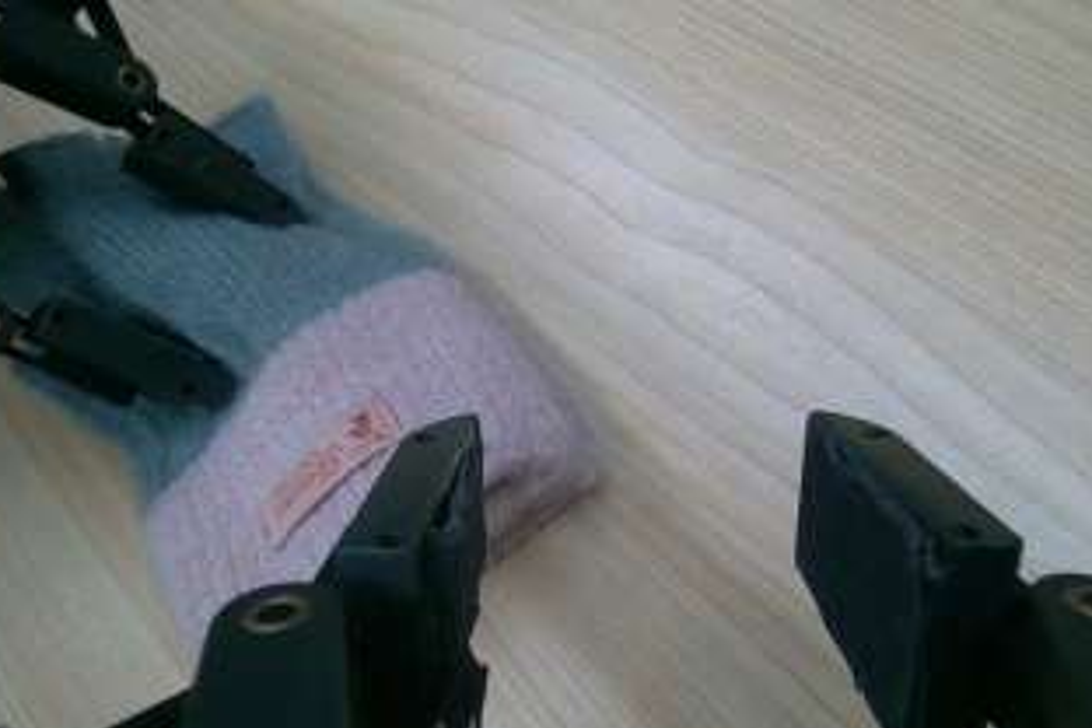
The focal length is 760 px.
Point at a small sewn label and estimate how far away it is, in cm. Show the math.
Pixel: (365, 435)
Endpoints: (266, 524), (392, 413)
Size in the image = √((392 − 266)² + (524 − 413)²) = 168 px
True size ≈ 3.3 cm
Depth = focal length × true size ÷ size in the image = 760 × 3.3 ÷ 168 = 14.9 cm
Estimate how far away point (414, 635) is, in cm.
7.0
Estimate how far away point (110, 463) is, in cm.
18.7
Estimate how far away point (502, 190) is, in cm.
19.6
